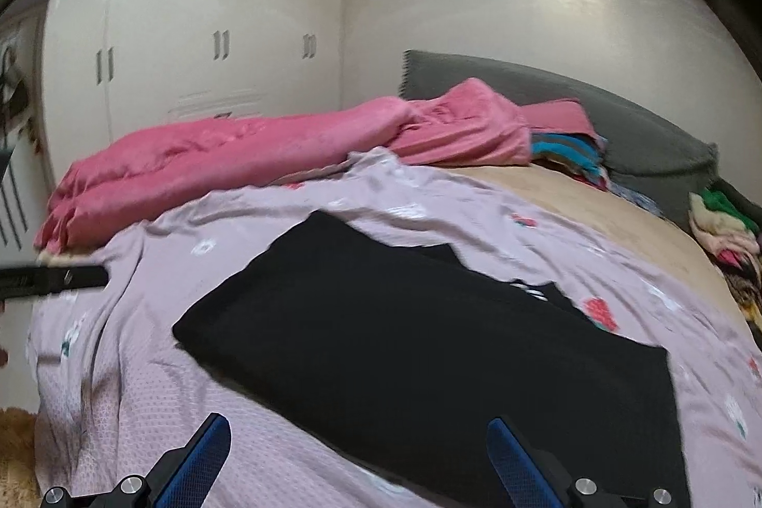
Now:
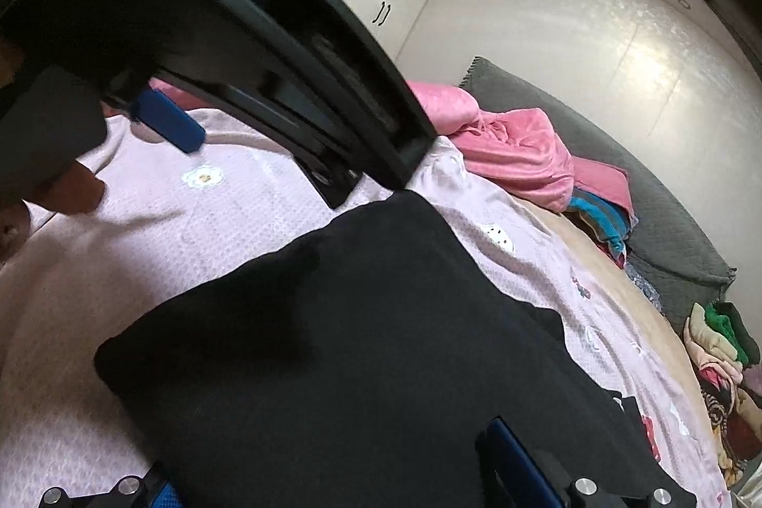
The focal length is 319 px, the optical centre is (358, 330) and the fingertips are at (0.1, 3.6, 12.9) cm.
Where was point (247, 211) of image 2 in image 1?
[232, 258]
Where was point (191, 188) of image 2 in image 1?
[197, 257]
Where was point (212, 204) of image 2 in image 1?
[210, 263]
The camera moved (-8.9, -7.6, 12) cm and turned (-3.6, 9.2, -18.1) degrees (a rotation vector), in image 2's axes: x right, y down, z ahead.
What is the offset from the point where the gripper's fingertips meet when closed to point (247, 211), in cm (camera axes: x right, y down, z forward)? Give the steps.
Same point in image 1: (232, 258)
Lens distortion: too large to triangulate
Depth ≈ 19.6 cm
Right of the camera ≈ -7.6 cm
Down from the camera ≈ -8.1 cm
From the fingertips = (right, down, depth) − fingertips = (-7.6, -8.1, 19.6) − (0.1, 3.6, 12.9) = (-7.7, -11.7, 6.7) cm
Between the fingers? no
